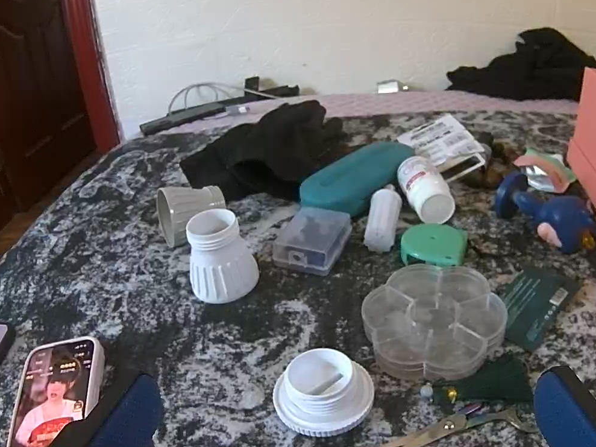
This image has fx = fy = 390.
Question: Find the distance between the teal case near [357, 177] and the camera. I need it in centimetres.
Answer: Looks like 41.5 centimetres.

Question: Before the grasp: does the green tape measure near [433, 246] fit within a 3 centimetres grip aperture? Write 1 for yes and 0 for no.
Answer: 0

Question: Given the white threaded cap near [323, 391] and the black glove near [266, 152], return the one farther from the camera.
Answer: The more distant is the black glove.

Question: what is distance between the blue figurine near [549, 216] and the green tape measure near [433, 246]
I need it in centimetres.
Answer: Around 11.4 centimetres, point to point.

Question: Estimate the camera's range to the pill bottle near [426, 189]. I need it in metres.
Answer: About 0.383 metres.

